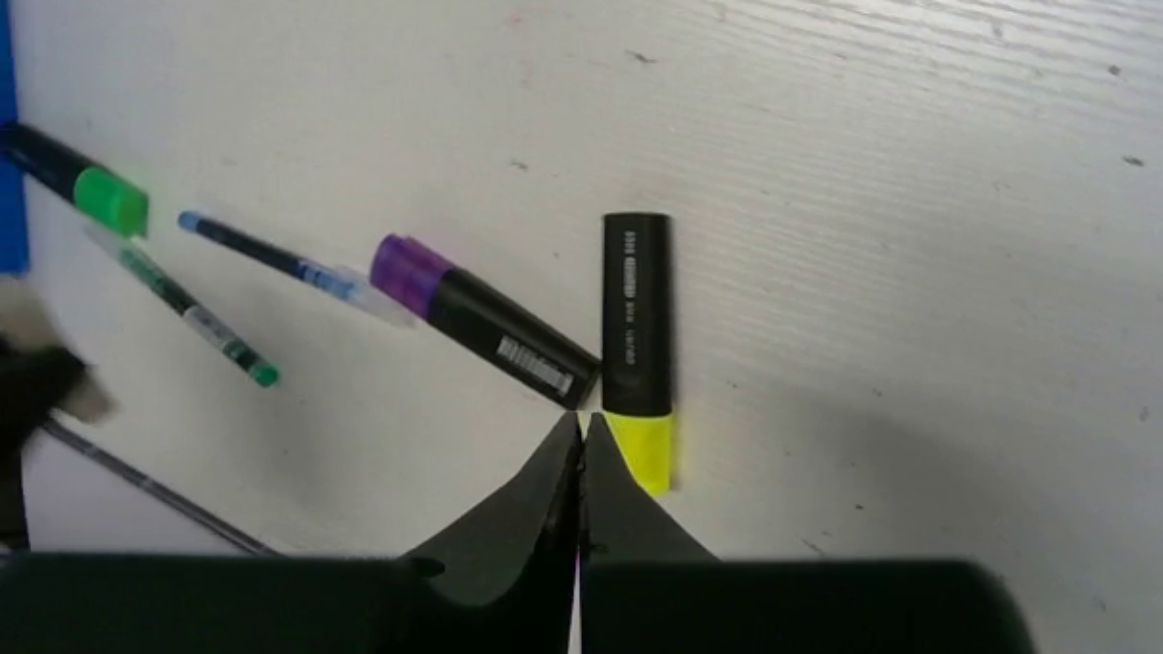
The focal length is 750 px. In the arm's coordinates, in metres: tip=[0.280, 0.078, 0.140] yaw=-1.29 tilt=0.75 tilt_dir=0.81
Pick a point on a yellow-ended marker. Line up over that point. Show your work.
Yellow-ended marker: pixel (638, 277)
Where the gripper would land: (755, 306)
Gap right in the picture ~ -0.040 m
Gap up in the picture ~ 0.009 m
Picture right, in the arm's axes = (cos(yaw), sin(yaw)) = (cos(-1.29), sin(-1.29)) = (0.277, -0.961)
Picture up, in the arm's axes = (-sin(yaw), cos(yaw)) = (0.961, 0.277)
Move = gap right * picture right + gap up * picture up = -0.040 * (0.277, -0.961) + 0.009 * (0.961, 0.277) = (-0.002, 0.041) m
Goal = tip + move = (0.280, 0.078) + (-0.002, 0.041) = (0.278, 0.119) m
Length of the move = sqrt((-0.002)**2 + 0.041**2) = 0.041 m
Lined up before the move (within 0.02 m)? 0.041 >= 0.02, so no
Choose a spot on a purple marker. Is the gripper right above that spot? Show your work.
Purple marker: pixel (411, 275)
Where the gripper would land: (755, 306)
Gap right in the picture ~ -0.139 m
Gap up in the picture ~ 0.003 m
Picture right, in the arm's axes = (cos(yaw), sin(yaw)) = (cos(-1.29), sin(-1.29)) = (0.277, -0.961)
Picture up, in the arm's axes = (-sin(yaw), cos(yaw)) = (0.961, 0.277)
Move = gap right * picture right + gap up * picture up = -0.139 * (0.277, -0.961) + 0.003 * (0.961, 0.277) = (-0.036, 0.134) m
Goal = tip + move = (0.280, 0.078) + (-0.036, 0.134) = (0.244, 0.212) m
Length of the move = sqrt((-0.036)**2 + 0.134**2) = 0.139 m
Lined up (within 0.02 m)? 0.139 >= 0.02, so no
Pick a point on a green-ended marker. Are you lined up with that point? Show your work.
Green-ended marker: pixel (129, 256)
Where the gripper would land: (755, 306)
Gap right in the picture ~ -0.338 m
Gap up in the picture ~ -0.003 m
Picture right, in the arm's axes = (cos(yaw), sin(yaw)) = (cos(-1.29), sin(-1.29)) = (0.277, -0.961)
Picture up, in the arm's axes = (-sin(yaw), cos(yaw)) = (0.961, 0.277)
Move = gap right * picture right + gap up * picture up = -0.338 * (0.277, -0.961) + (-0.003) * (0.961, 0.277) = (-0.097, 0.324) m
Goal = tip + move = (0.280, 0.078) + (-0.097, 0.324) = (0.183, 0.402) m
Length of the move = sqrt((-0.097)**2 + 0.324**2) = 0.338 m
Lined up (within 0.02 m)? 0.338 >= 0.02, so no
